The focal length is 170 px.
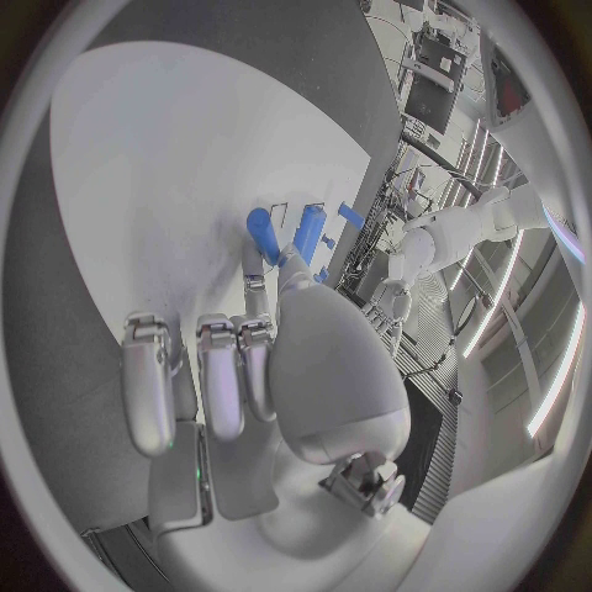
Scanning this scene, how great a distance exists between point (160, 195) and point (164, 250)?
0.084ft

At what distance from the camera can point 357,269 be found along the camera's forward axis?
32.24 inches

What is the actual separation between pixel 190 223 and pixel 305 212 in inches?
4.36

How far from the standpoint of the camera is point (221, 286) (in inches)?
5.12

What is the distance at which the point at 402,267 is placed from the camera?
0.333 metres

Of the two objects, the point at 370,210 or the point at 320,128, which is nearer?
the point at 320,128

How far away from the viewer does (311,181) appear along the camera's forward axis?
0.155 meters

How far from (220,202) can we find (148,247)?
4.7 cm

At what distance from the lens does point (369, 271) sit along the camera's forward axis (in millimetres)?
937

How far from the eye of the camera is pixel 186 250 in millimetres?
89

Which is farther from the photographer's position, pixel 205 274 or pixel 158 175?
pixel 205 274

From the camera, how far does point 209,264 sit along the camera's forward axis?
109 mm

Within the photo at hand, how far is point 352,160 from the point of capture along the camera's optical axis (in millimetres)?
203

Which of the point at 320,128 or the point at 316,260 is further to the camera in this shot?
the point at 316,260

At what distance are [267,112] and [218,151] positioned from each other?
3.8 cm

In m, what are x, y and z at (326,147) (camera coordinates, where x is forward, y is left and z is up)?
(0.142, -0.036, 0.121)

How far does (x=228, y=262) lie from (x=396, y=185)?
0.922m

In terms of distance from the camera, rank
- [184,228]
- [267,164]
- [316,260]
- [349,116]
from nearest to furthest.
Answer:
[184,228], [267,164], [349,116], [316,260]

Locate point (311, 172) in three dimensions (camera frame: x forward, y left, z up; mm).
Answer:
(146, -20, 97)

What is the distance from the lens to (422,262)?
0.302m

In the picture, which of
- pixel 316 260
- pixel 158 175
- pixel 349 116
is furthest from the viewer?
pixel 316 260

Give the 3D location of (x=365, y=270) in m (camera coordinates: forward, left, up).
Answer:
(0.921, -0.442, 0.118)

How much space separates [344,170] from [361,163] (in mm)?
74
